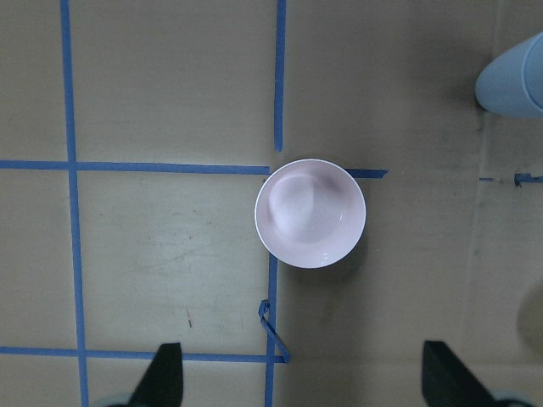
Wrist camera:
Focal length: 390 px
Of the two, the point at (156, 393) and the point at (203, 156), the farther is the point at (203, 156).
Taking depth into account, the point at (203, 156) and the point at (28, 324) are 31.0 cm apart.
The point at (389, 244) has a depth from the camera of 47.2 cm.
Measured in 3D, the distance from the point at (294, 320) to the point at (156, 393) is 39.1 cm.
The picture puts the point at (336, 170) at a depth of 42.1 cm.
